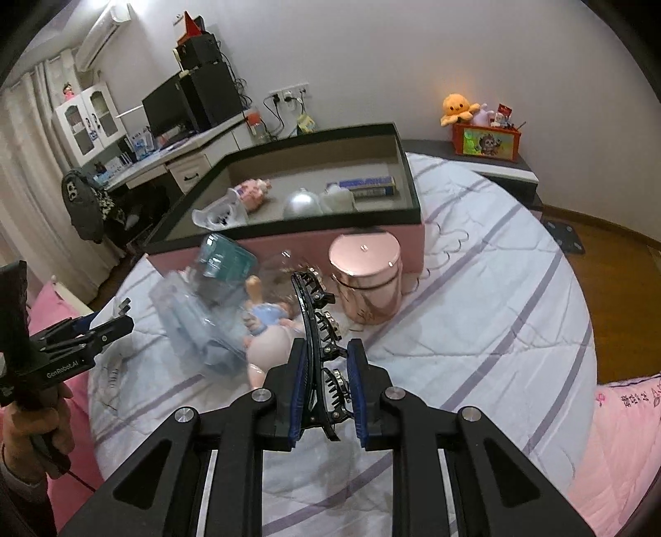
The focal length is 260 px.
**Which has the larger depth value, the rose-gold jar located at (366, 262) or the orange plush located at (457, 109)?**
orange plush

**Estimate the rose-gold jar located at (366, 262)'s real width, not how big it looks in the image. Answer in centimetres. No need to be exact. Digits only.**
4

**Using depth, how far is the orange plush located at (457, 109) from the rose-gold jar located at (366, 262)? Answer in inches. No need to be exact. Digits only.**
45

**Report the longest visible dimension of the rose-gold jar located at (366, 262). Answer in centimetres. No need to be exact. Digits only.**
6

